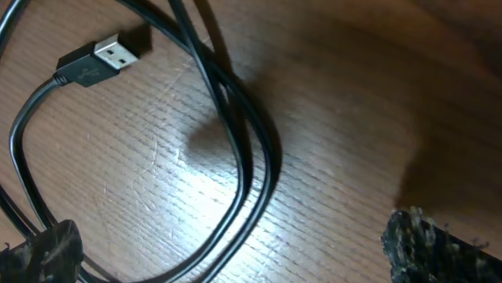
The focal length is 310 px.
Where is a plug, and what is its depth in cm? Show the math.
Position in the image: (92, 63)
Edges: (90, 42), (108, 78)
Size in pixels = sqrt((108 - 90)^2 + (78 - 42)^2) = 40 px
Physical size ≈ 1.5 cm
Distance from the camera = focal length * physical size / size in pixels = 310 * 1.5 / 40 = 11.6 cm
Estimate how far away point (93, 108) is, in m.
0.139
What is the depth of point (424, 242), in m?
0.078
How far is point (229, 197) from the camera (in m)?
0.127
